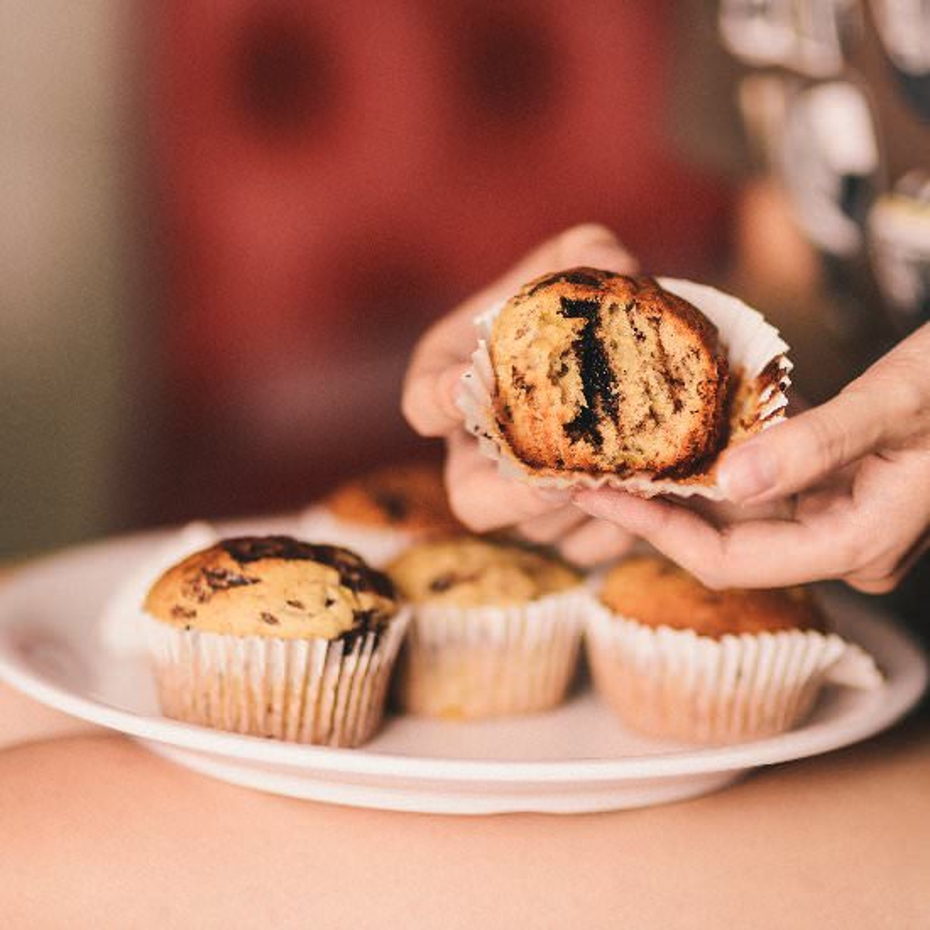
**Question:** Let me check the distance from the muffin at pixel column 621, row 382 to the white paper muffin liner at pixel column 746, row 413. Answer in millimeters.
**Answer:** ~38 millimeters

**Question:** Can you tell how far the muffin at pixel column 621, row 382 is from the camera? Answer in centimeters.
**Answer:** ~43.9 centimeters

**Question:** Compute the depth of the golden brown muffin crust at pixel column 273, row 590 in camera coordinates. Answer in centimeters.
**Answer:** ~46.9 centimeters

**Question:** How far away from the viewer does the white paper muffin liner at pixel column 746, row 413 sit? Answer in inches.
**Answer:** ~18.0 inches

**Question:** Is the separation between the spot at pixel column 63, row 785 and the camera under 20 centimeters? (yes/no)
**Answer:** No

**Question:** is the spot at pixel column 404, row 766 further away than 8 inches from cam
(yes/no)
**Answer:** Yes

